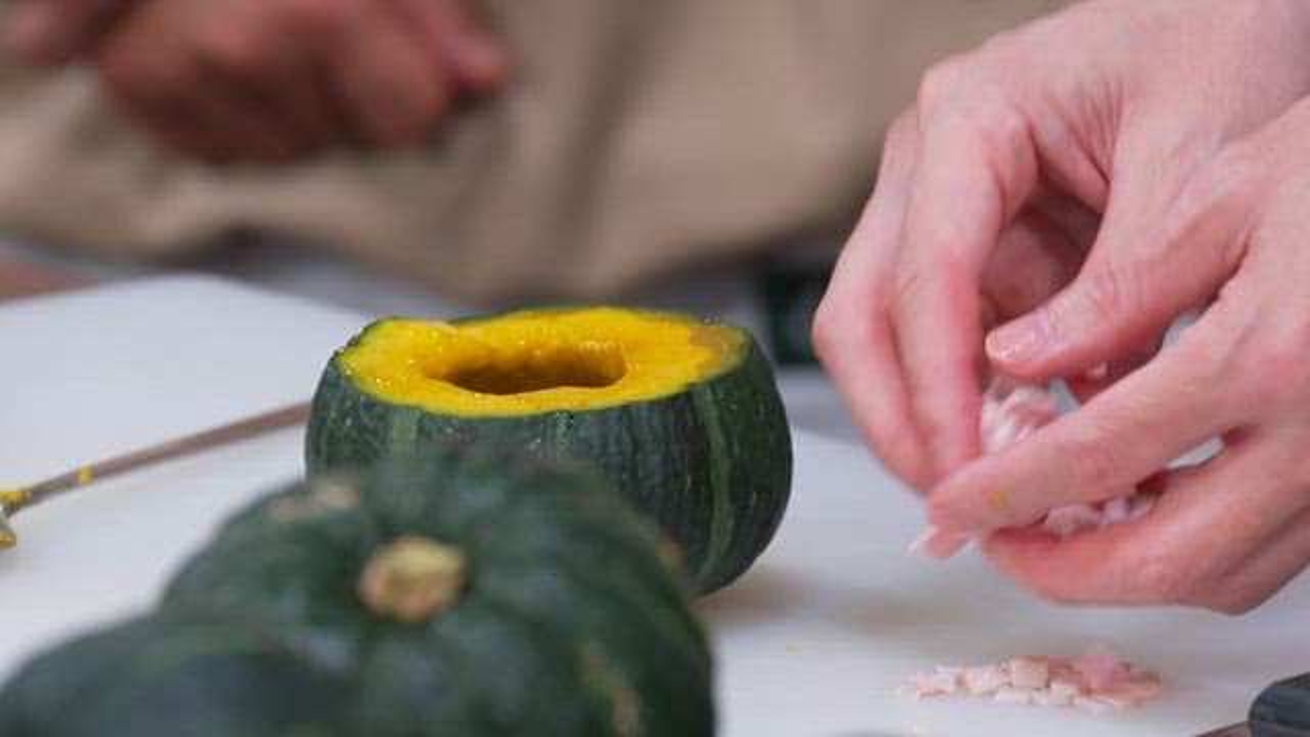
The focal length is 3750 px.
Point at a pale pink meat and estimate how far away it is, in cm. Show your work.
Pixel: (1044, 680)
Edges: (907, 682), (1161, 682)
Apparent size = 1161 - 907 = 254 px
Real size: about 5.8 cm
Distance = focal length * real size / apparent size = 3750 * 5.8 / 254 = 85.6 cm
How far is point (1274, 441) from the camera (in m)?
0.83
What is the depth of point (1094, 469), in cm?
83.7
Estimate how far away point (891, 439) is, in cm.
89.2
